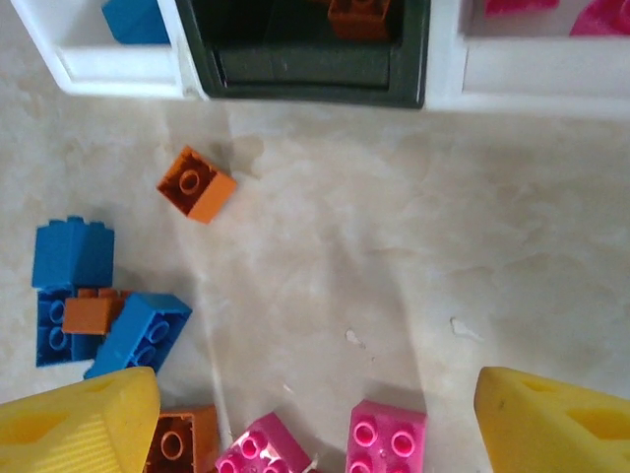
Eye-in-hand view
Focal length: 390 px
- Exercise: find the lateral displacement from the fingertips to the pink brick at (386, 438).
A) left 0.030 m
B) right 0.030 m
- B
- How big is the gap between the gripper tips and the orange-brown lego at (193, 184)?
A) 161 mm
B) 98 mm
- A
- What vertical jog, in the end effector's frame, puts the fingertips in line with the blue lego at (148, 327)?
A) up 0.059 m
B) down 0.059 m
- B
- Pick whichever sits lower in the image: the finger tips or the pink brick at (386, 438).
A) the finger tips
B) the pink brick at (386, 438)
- B
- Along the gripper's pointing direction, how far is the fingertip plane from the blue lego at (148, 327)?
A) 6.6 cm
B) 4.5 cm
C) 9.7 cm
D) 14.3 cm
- C
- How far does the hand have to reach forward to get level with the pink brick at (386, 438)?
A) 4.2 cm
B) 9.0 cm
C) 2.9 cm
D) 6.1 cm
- A
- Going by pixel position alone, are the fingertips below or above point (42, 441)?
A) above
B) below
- A
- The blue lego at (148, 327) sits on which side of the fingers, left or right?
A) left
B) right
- A
